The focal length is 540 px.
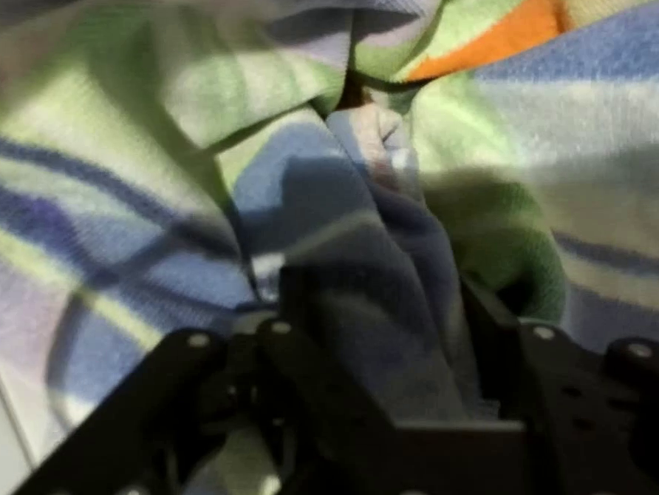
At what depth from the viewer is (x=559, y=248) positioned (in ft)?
0.620

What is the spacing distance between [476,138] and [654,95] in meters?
0.054

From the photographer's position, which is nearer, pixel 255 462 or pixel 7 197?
pixel 255 462

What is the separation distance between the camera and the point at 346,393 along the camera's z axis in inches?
3.73

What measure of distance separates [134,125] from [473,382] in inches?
4.48

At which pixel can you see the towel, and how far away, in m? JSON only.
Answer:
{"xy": [107, 175], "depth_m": 0.142}

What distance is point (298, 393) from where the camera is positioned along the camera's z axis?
9.4 cm

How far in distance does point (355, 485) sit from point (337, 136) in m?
0.127

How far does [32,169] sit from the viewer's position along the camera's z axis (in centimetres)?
14.3

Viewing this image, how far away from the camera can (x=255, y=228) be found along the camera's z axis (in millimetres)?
158

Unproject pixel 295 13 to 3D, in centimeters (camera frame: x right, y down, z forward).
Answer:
(-1.0, -7.1, 16.5)

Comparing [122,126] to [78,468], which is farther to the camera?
[122,126]

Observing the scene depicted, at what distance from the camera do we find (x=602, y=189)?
18.4 centimetres

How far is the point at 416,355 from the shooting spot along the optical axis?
0.140 m

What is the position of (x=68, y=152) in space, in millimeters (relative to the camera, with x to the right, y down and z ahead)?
(-70, -26, 141)

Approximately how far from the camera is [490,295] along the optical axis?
152 mm

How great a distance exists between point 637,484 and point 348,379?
0.147 ft

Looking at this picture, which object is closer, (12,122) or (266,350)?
(266,350)
